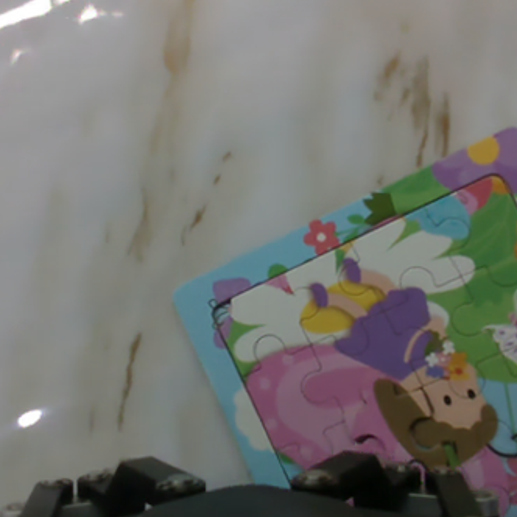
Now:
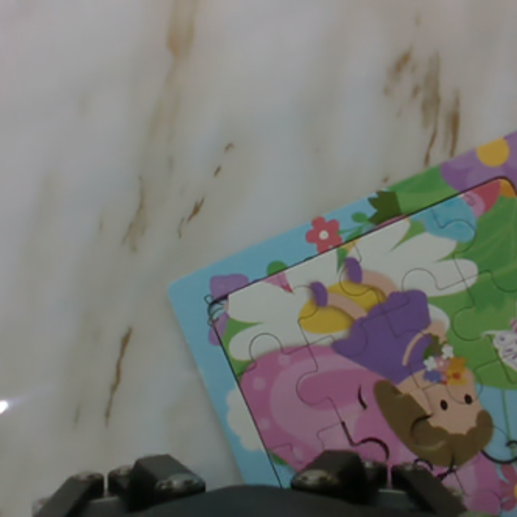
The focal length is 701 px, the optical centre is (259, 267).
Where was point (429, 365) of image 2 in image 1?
[430, 361]
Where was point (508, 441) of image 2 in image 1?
[513, 434]
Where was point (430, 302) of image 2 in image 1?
[429, 299]
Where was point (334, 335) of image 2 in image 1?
[335, 335]
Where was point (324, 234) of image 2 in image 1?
[322, 236]
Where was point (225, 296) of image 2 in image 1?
[228, 300]
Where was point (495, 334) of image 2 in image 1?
[495, 328]
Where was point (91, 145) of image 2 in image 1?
[96, 161]
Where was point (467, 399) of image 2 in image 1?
[470, 394]
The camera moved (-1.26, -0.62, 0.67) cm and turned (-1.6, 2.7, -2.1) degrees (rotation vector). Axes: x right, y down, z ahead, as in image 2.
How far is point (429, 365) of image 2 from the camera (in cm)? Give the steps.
Same point in image 1: (430, 361)
Lens distortion: small
Corrected for the turn = (430, 361) rotated by (1.6, -2.7, 2.1) degrees = (392, 346)
Shift in x = 392 − 429 = -37 px
Pixels from centre = 392 − 259 = 133 px
Depth = (focal length × move right − pixels from centre × move ahead) / shift = (701 × (-1.26) − 133 × 0.67) / (-37) = (-883.26 − 89.11) / (-37) = -972.37 / (-37) = 26.3 cm
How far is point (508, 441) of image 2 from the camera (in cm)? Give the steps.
Same point in image 1: (513, 434)
Lens distortion: small
Corrected for the turn = (513, 434) rotated by (1.6, -2.7, 2.1) degrees = (469, 419)
Shift in x = 469 − 508 = -39 px
Pixels from centre = 469 − 259 = 210 px
Depth = (focal length × move right − pixels from centre × move ahead) / shift = (701 × (-1.26) − 210 × 0.67) / (-39) = (-883.26 − 140.7) / (-39) = -1023.96 / (-39) = 26.3 cm
